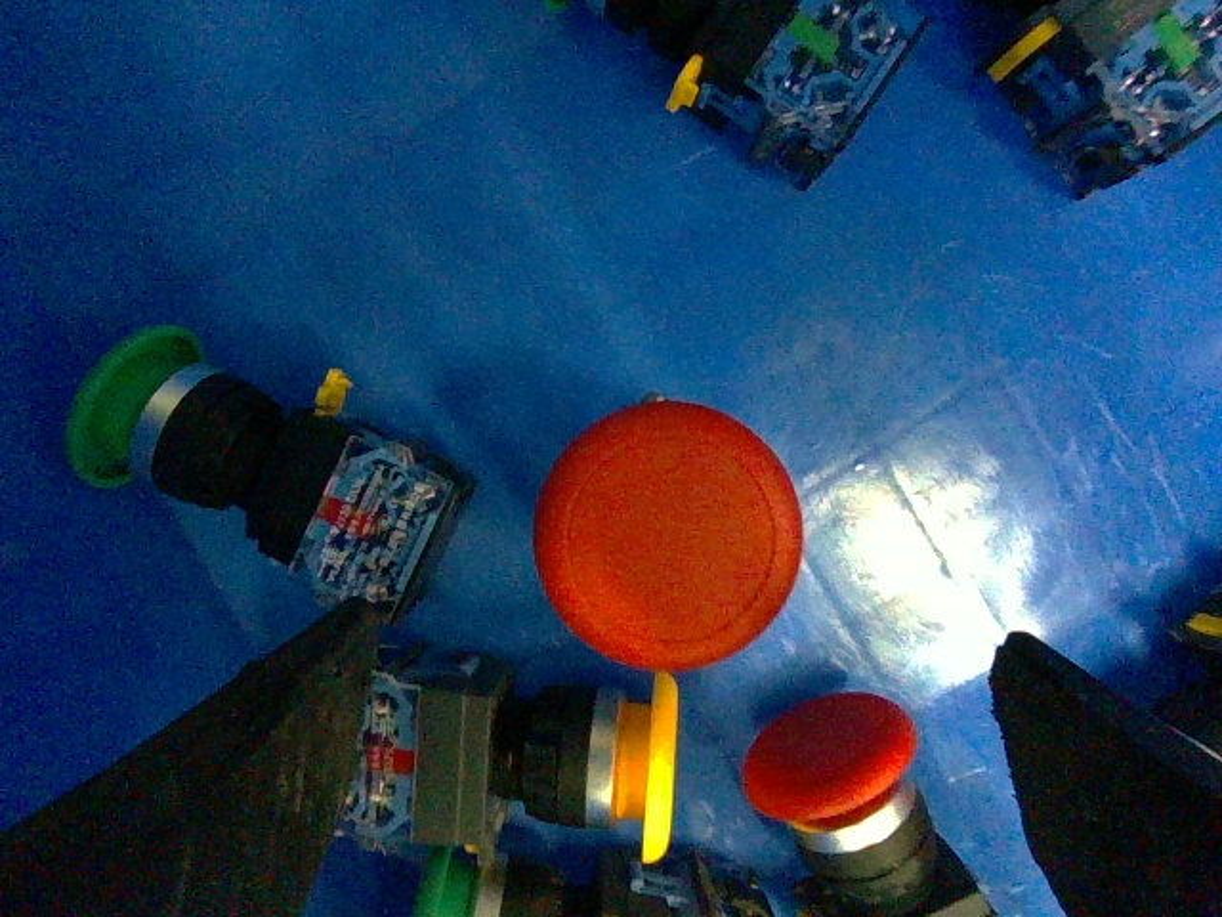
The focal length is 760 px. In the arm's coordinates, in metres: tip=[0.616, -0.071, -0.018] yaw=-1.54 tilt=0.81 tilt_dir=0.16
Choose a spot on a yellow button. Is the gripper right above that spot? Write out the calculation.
Yellow button: at (575, 767)
Where the gripper would land: (677, 633)
Offset right in the image ≈ -0.022 m
Offset up in the image ≈ -0.023 m
Image right, in the arm's axes = (cos(yaw), sin(yaw)) = (cos(-1.54), sin(-1.54)) = (0.031, -1.000)
Image up, in the arm's axes = (-sin(yaw), cos(yaw)) = (1.000, 0.031)
Move = offset right · image right + offset up · image up = -0.022 · (0.031, -1.000) + (-0.023) · (1.000, 0.031) = (-0.024, 0.021) m
New position = tip + move = (0.616, -0.071) + (-0.024, 0.021) = (0.592, -0.050) m
Length of the move = √((-0.024)² + 0.021²) = 0.032 m
Lined up (within 0.02 m)? 0.032 ≥ 0.02, so no
